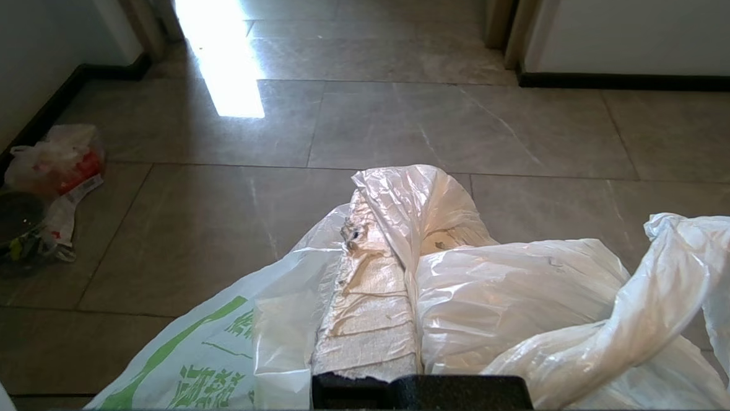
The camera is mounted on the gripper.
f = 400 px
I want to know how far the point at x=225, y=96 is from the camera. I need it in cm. 119.7
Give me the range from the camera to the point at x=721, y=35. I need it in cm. 100.5
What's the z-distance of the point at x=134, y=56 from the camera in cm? 124.1
